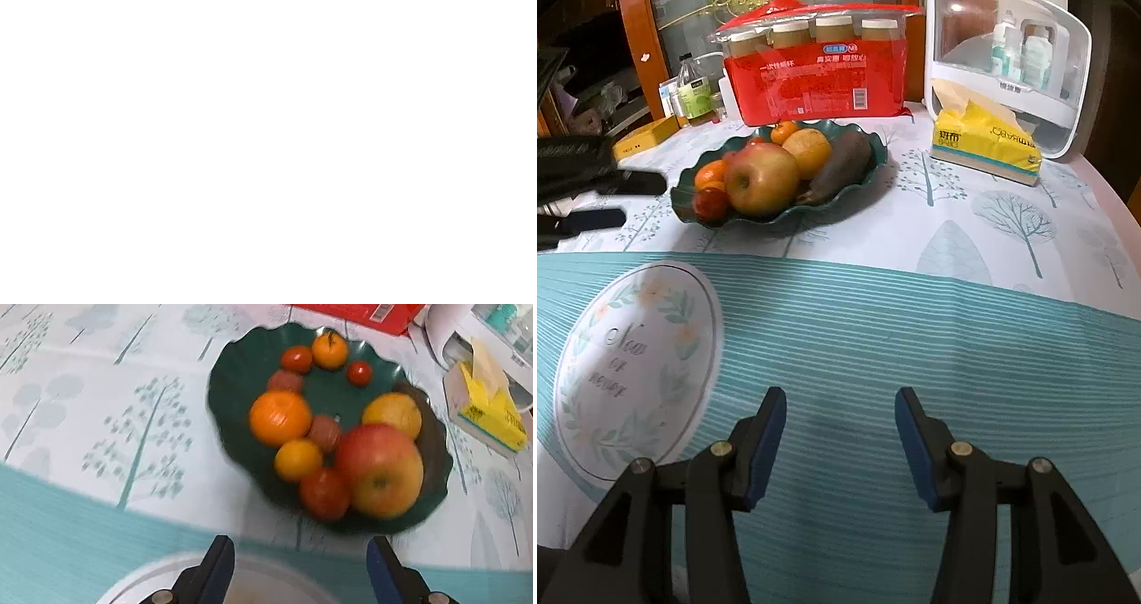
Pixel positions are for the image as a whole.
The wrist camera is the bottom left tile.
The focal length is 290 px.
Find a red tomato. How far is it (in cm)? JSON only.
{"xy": [324, 493], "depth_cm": 18.4}
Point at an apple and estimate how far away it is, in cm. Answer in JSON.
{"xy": [380, 471], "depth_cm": 18.9}
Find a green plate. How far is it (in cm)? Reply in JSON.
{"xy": [228, 386], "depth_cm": 23.1}
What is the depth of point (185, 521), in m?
0.185
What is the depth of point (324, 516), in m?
0.186
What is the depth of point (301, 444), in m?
0.204
